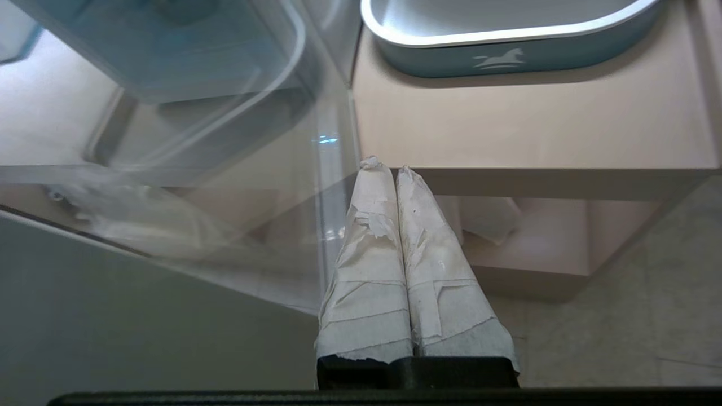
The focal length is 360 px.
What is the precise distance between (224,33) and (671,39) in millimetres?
606

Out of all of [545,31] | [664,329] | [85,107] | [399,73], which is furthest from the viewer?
[664,329]

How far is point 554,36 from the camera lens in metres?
0.384

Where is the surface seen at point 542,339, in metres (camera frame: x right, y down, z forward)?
(0.535, 0.406, 1.089)

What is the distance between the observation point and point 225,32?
59.8cm

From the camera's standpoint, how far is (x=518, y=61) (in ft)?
1.388

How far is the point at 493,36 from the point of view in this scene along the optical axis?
1.324 feet

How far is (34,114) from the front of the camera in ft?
2.770

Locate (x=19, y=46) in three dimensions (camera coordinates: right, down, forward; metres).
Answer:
(-0.853, -0.387, 0.914)

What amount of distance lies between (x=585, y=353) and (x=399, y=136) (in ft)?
3.171

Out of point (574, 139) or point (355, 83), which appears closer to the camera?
point (574, 139)

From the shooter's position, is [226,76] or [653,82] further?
[226,76]

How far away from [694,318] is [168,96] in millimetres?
1384

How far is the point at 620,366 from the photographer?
100.1 centimetres

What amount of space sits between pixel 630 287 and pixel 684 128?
91.6cm

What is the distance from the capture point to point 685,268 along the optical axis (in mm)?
1050

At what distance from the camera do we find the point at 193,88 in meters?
0.579

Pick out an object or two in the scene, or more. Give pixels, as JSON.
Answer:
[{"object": "glass door", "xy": [186, 186]}]
